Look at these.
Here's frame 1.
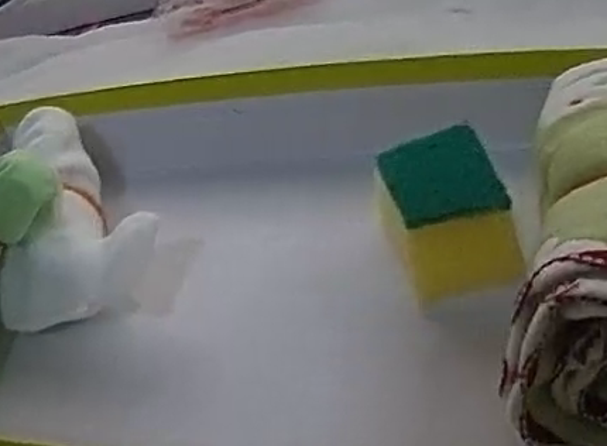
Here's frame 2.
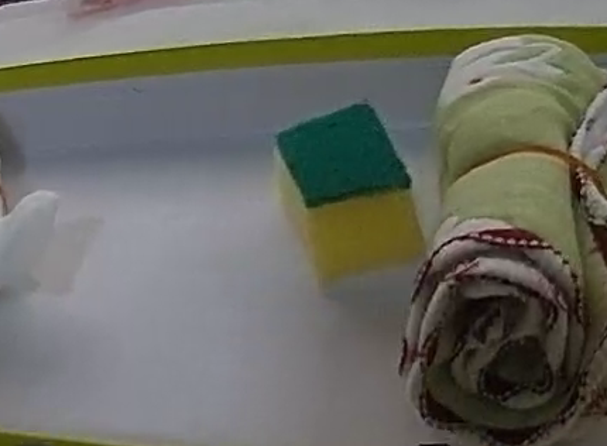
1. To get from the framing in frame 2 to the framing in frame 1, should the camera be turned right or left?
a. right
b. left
b
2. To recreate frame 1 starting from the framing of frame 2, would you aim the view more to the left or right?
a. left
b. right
a
